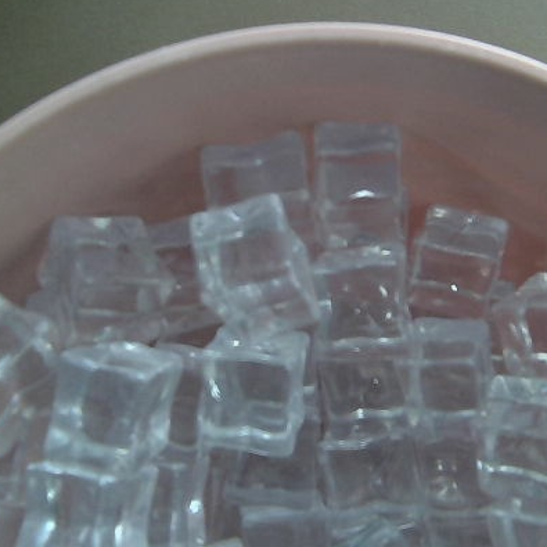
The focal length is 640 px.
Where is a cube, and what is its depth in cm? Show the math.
Position in the image: (460, 244)
Edges: (443, 316), (466, 212)
Apparent span = sqrt((466 - 443)**2 + (316 - 212)**2) = 107 px
True span ~ 2.7 cm
Distance from the camera = focal length * true span / apparent span = 640 * 2.7 / 107 = 16.1 cm
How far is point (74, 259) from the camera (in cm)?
14.0
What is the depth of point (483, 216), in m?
0.161
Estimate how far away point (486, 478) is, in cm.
15.1
